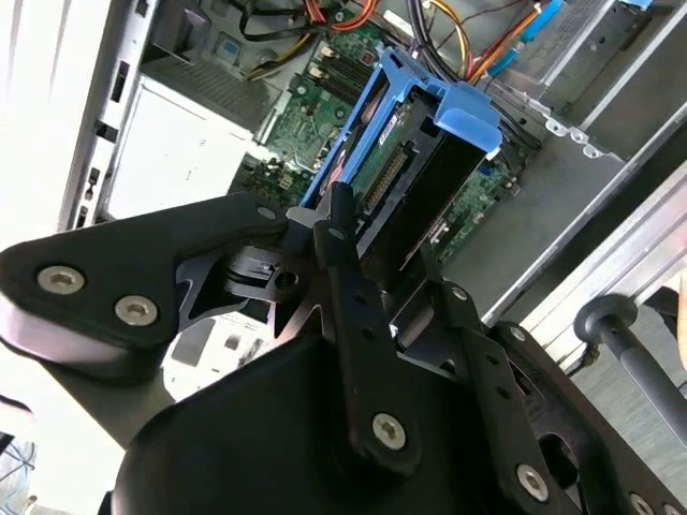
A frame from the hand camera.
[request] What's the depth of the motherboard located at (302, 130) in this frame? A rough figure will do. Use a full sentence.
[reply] The motherboard located at (302, 130) has a depth from the camera of 43 centimeters.
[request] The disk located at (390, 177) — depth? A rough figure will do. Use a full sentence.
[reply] The disk located at (390, 177) appears at a camera distance of 13 centimeters.
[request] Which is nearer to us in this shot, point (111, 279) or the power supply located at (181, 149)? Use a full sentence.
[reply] Between point (111, 279) and the power supply located at (181, 149), the lens is nearest to point (111, 279).
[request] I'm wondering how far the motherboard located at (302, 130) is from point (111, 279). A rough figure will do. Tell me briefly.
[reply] Straight-line distance, point (111, 279) to the motherboard located at (302, 130): 38 centimeters.
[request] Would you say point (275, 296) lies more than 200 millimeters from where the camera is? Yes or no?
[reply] No.
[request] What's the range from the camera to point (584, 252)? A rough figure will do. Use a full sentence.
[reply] The range from the camera to point (584, 252) is 32 centimeters.
